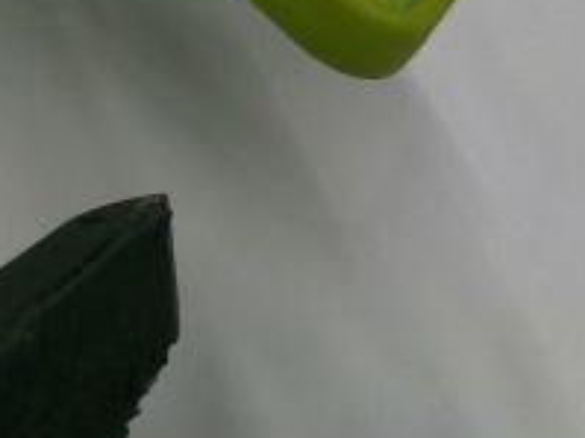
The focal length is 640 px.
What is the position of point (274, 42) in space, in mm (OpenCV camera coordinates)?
(-5, -55, 201)

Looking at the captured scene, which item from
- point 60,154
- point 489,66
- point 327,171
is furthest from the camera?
point 489,66

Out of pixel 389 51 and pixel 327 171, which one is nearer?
pixel 389 51

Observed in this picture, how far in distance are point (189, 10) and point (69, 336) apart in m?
0.144

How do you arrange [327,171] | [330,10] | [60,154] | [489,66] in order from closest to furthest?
1. [330,10]
2. [60,154]
3. [327,171]
4. [489,66]

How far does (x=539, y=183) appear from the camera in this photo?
220 mm

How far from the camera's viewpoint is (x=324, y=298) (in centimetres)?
16.9

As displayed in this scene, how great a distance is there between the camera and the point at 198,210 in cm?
16.7

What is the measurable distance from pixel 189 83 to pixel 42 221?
5.5 centimetres

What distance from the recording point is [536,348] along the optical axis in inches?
7.37

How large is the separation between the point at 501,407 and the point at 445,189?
0.224ft

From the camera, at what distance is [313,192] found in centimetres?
18.2

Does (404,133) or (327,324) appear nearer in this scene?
(327,324)

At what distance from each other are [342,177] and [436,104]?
2.10 inches

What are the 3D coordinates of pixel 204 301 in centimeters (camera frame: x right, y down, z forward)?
(-1.9, 1.9, 15.8)

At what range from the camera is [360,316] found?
171 mm

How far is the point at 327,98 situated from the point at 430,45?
2.25 inches

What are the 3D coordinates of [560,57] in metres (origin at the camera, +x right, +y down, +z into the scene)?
(0.117, -0.071, 0.262)

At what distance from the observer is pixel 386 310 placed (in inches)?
6.86

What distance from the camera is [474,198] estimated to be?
20.5 cm

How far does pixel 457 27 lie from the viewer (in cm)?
24.1

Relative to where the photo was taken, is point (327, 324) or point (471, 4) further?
point (471, 4)

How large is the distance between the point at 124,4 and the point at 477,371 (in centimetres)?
14.2
